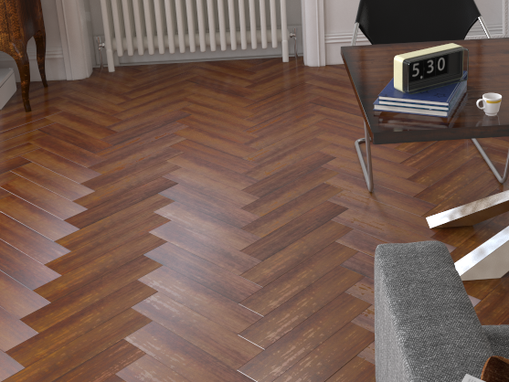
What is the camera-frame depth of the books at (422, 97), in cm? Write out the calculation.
Opposite edges: (380, 91), (464, 90)
Physical span parallel to the image plane ~ 30.3 cm
Apparent span = sqrt((464 - 380)**2 + (91 - 90)**2) = 84 px
Focal length ~ 810 px
Depth = focal length * physical span / apparent span = 810 * 30.3 / 84 = 292.2 cm
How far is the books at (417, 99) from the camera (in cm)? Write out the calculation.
Opposite edges: (378, 94), (459, 95)
Physical span parallel to the image plane ~ 29.3 cm
Apparent span = sqrt((459 - 378)**2 + (95 - 94)**2) = 81 px
Depth = focal length * physical span / apparent span = 810 * 29.3 / 81 = 293.0 cm
